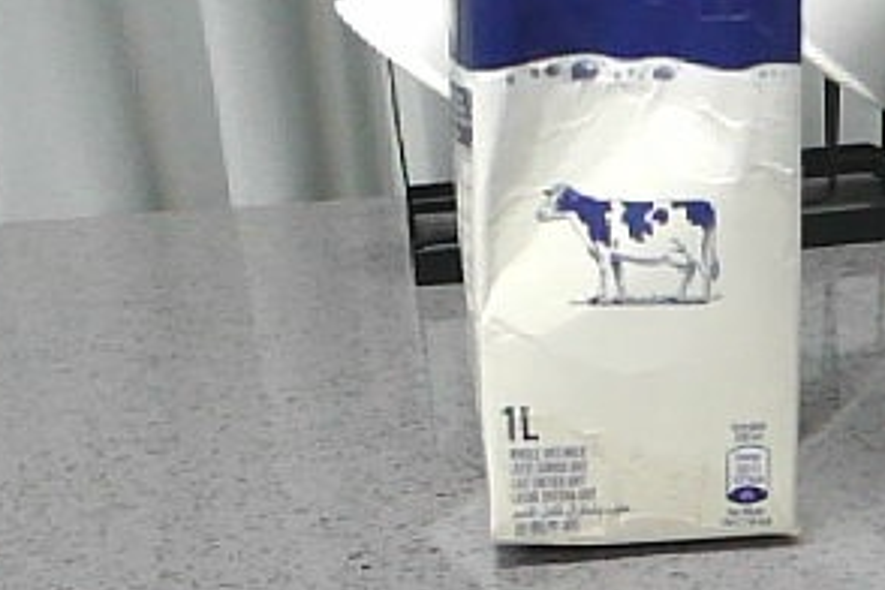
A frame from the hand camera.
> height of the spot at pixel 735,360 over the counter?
~48 mm
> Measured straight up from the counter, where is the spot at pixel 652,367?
~48 mm
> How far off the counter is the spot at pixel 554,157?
~95 mm
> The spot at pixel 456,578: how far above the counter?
~0 mm
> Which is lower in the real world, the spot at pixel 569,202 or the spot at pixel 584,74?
the spot at pixel 569,202
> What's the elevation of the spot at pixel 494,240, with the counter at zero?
~78 mm
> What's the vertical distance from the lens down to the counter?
~154 mm
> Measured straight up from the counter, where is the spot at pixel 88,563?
~0 mm
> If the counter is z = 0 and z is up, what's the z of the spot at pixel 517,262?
~73 mm
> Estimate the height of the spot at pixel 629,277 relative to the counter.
~68 mm
